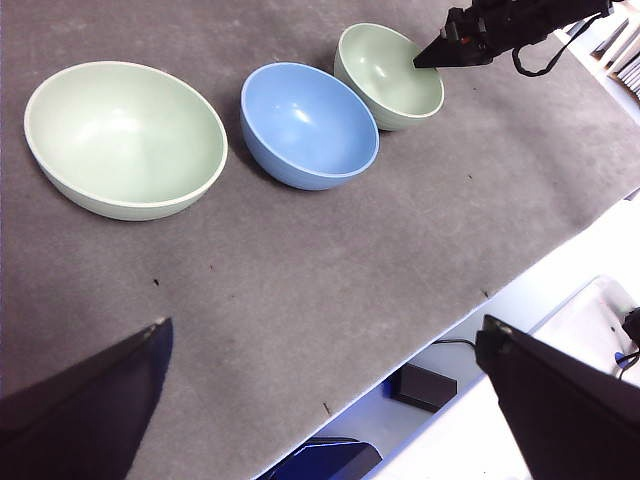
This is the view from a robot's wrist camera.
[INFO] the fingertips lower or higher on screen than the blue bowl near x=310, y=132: lower
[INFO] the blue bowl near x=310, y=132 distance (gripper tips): 14.6 inches
